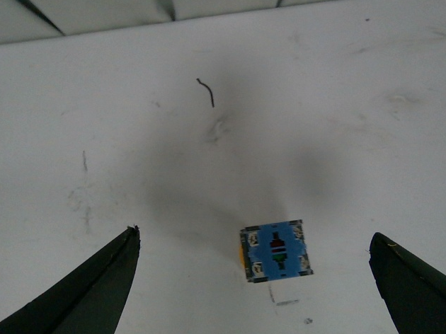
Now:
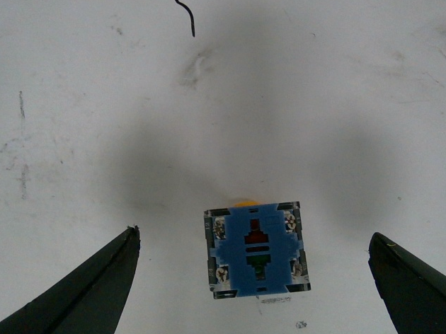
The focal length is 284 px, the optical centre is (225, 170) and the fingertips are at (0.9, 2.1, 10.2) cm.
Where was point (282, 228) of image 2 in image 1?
[292, 237]
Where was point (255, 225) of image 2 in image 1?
[276, 235]
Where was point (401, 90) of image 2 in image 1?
[366, 141]
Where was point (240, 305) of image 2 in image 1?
[260, 308]
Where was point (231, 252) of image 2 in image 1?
[262, 253]
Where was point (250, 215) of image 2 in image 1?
[272, 229]
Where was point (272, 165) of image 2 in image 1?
[278, 198]
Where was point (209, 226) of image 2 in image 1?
[244, 240]
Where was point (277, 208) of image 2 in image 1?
[289, 224]
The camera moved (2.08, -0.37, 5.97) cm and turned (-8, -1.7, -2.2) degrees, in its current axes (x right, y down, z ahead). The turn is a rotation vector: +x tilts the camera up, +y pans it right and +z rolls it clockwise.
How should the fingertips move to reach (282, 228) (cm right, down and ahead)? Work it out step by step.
Same point in image 1: (292, 237)
Lens distortion: small
Without the rotation = (292, 237) rotated by (8, 1.7, 2.2) degrees = (297, 199)
Parallax in y = 199 - 228 = -29 px
Pixels from centre = 199 - 170 = 29 px
Depth = (focal length · move down - pixels from centre · move ahead) / parallax = (284 · (-0.37) - 29 · 5.97) / (-29) = (-105.08 - 173.13) / (-29) = -278.21 / (-29) = 9.6 cm
Right of the camera = (x - centre x) · depth / focal length = (282 - 225) · 9.6 / 284 = 1.9 cm
Down from the camera = (y - centre y) · depth / focal length = (228 - 170) · 9.6 / 284 = 2.0 cm
Offset = (right, down, depth) - fingertips = (1.9, 2.0, 9.6) - (0.9, 2.1, 10.2) = (1.0, -0.1, -0.6) cm
Is that point where the fingertips would close? yes
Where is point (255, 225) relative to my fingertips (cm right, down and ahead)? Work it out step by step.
Same point in image 1: (276, 235)
Lens distortion: small
Without the rotation = (276, 235) rotated by (8, 1.7, 2.2) degrees = (282, 197)
Parallax in y = 197 - 225 = -28 px
Pixels from centre = 197 - 170 = 27 px
Depth = (focal length · move down - pixels from centre · move ahead) / parallax = (284 · (-0.37) - 27 · 5.97) / (-28) = (-105.08 - 161.19) / (-28) = -266.27 / (-28) = 9.5 cm
Right of the camera = (x - centre x) · depth / focal length = (255 - 225) · 9.5 / 284 = 1.0 cm
Down from the camera = (y - centre y) · depth / focal length = (225 - 170) · 9.5 / 284 = 1.8 cm
Offset = (right, down, depth) - fingertips = (1.0, 1.8, 9.5) - (0.9, 2.1, 10.2) = (0.1, -0.3, -0.7) cm
Is that point where the fingertips would close? yes
